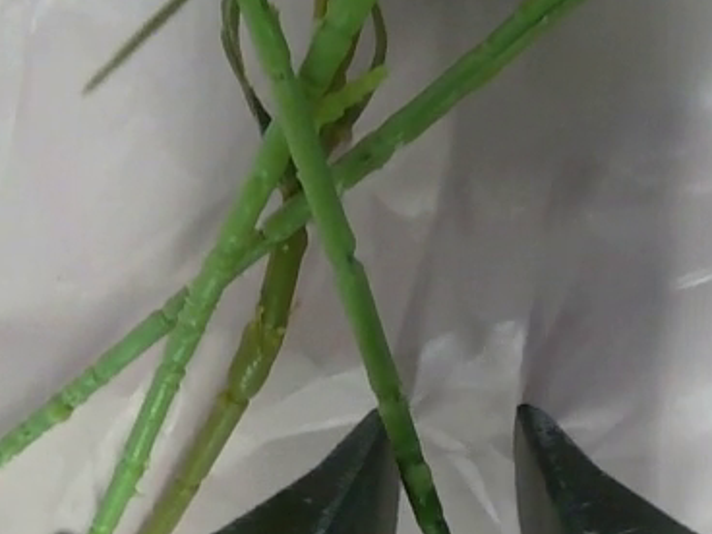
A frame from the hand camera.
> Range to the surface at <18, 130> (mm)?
164 mm
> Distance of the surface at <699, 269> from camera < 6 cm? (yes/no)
No
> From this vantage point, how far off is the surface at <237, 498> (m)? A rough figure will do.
0.17 m
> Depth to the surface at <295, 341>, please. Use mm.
152 mm
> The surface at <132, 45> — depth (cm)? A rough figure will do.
15 cm
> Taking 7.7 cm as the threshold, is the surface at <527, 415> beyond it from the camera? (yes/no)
Yes
